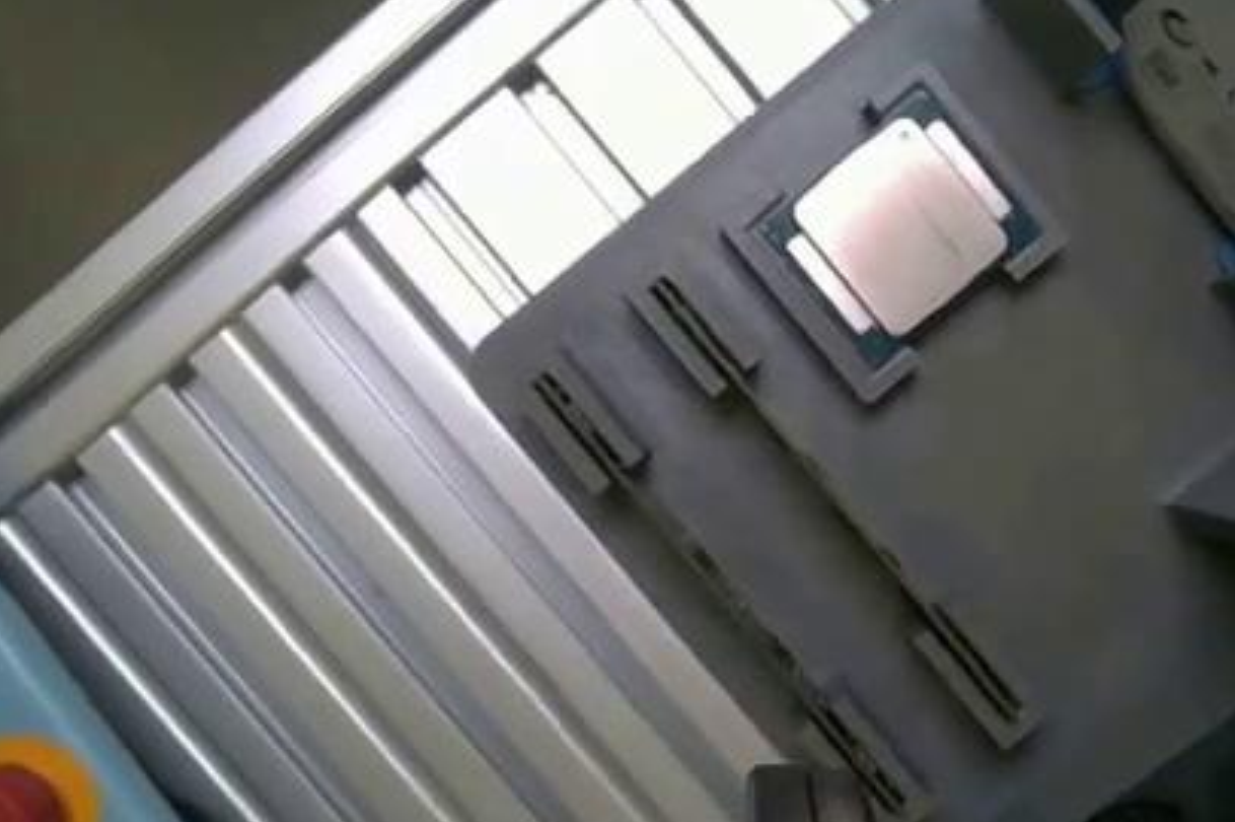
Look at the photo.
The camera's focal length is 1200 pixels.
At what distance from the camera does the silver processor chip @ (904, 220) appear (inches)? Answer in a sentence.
The estimated depth of the silver processor chip @ (904, 220) from the camera is 11.5 in.
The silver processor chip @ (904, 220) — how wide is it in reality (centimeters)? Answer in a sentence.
The silver processor chip @ (904, 220) measures 4.4 cm across.
